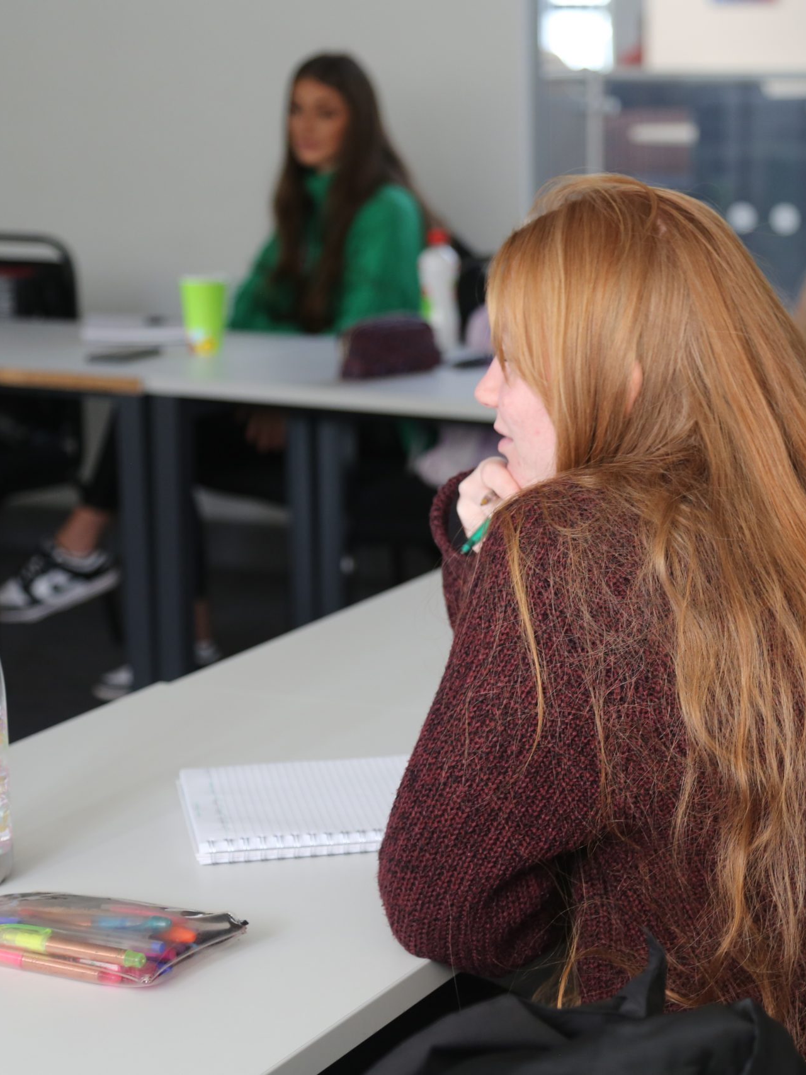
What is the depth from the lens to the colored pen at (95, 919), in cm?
334.4
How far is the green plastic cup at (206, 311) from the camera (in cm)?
555.7
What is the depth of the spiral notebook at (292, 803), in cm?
355.9
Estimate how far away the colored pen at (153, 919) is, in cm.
333.5
